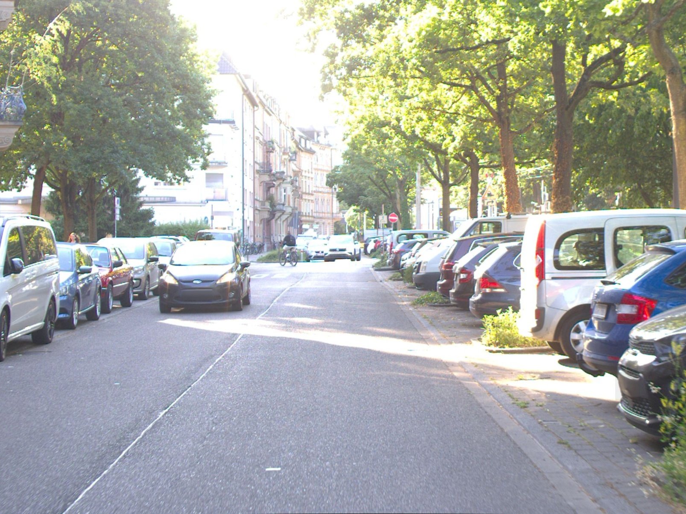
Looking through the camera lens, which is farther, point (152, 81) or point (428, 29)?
point (152, 81)

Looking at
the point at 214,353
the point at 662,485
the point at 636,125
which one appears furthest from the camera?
the point at 636,125

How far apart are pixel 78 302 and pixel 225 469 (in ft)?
50.9

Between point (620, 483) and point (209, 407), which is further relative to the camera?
point (209, 407)

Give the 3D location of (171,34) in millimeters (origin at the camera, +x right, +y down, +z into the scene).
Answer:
(-6710, -8681, 57637)

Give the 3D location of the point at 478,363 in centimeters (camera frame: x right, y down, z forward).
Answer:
(169, 131, 1827)

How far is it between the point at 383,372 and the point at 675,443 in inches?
326

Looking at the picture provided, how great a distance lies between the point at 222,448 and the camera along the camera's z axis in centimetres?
1071

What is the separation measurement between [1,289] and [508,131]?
103 feet

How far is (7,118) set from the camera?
41.8 metres

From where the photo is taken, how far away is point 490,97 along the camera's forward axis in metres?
44.5

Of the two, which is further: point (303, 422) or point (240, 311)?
point (240, 311)

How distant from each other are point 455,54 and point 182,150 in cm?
2252

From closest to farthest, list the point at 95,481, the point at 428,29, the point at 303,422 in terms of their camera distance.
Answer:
the point at 95,481 < the point at 303,422 < the point at 428,29

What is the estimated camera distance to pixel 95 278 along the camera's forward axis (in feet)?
85.4

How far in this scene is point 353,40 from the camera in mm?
41871

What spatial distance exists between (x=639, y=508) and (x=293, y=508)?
1.93 meters

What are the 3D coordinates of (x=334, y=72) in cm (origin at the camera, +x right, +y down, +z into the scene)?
(-25, -533, 4270)

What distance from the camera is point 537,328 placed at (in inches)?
707

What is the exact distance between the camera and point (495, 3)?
1189 inches

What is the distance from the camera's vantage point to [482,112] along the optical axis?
44.0 m

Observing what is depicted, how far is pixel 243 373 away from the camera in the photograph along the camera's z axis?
16.6 meters

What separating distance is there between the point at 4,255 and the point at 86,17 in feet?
114
